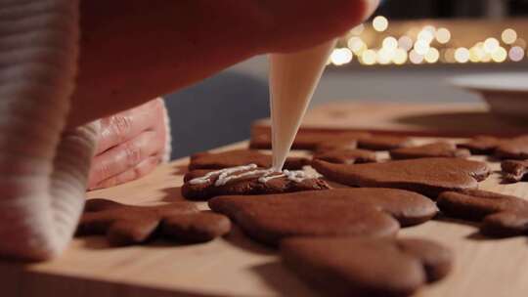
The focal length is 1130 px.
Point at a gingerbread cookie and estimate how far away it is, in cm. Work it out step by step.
Position in the image: (325, 213)
Endpoints: (213, 209), (436, 209)
Span in pixels = 436 − 213 = 223 px
True span ≈ 8.7 cm
Distance from the camera = focal length × true span / span in pixels = 1130 × 8.7 / 223 = 44.1 cm
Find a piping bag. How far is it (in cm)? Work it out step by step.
Position in the image: (292, 94)
Endpoints: (273, 168), (307, 49)
Span in pixels = √((307 − 273)² + (168 − 49)²) = 124 px
True span ≈ 5.2 cm
Distance from the camera = focal length × true span / span in pixels = 1130 × 5.2 / 124 = 47.4 cm
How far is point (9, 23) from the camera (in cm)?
41.4
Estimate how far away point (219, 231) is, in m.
0.435
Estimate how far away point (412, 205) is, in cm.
45.7
